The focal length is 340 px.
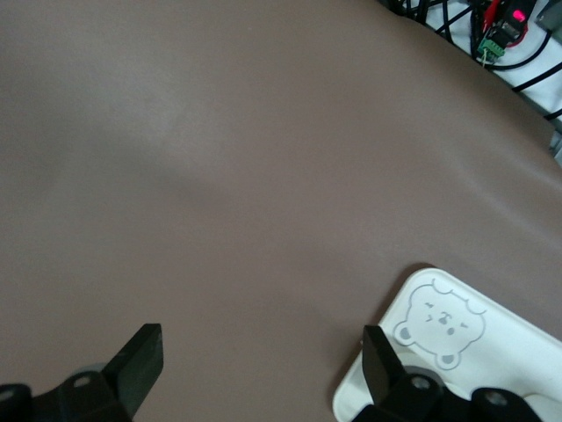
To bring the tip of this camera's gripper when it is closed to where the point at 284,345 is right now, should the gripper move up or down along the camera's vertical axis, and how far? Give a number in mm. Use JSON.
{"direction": "down", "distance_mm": 95}

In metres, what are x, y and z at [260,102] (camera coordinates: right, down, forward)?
(-0.027, -0.129, 0.390)

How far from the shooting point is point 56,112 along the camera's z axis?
385 millimetres

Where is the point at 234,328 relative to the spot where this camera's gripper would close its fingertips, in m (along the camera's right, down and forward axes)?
(-0.048, 0.073, 0.241)

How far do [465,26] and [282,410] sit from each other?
507mm

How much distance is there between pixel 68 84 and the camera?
0.383 meters

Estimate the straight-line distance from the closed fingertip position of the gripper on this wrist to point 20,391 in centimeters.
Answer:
9.3

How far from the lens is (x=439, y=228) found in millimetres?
404

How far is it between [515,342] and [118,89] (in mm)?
559

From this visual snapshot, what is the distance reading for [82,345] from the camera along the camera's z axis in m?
0.401

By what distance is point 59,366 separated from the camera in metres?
0.402

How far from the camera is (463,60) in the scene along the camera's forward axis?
1.282 ft

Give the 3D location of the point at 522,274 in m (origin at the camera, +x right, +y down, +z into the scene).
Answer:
(0.291, 0.073, 0.410)

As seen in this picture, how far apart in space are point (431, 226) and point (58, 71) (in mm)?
466

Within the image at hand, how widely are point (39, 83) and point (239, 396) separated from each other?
431 millimetres

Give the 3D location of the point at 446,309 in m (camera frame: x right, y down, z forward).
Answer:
(0.196, 0.114, 0.407)

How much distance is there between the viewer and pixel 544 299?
41.3cm

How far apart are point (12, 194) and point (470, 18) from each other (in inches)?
22.30

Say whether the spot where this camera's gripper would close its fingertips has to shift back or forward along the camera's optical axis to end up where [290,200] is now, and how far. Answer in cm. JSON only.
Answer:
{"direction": "forward", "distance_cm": 23.3}

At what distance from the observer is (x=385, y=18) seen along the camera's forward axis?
0.388 metres

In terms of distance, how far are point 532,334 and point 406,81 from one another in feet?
1.122

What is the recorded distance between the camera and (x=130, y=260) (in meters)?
0.397
